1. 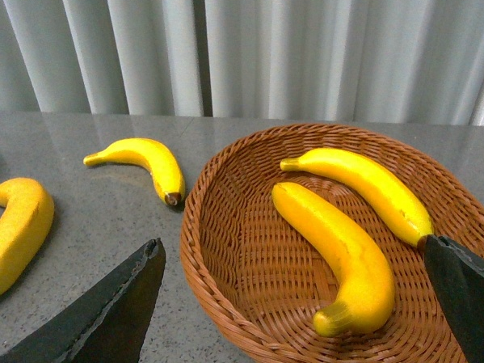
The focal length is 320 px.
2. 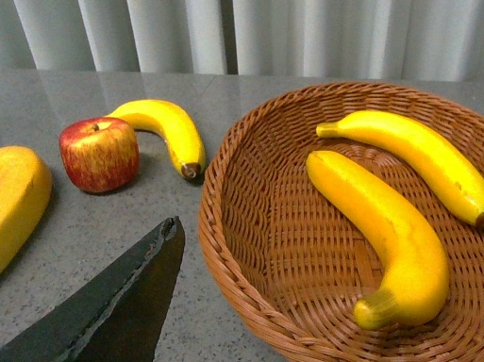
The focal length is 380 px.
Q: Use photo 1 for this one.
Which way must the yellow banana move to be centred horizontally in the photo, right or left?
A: Left.
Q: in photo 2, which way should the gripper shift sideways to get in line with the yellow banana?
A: Right.
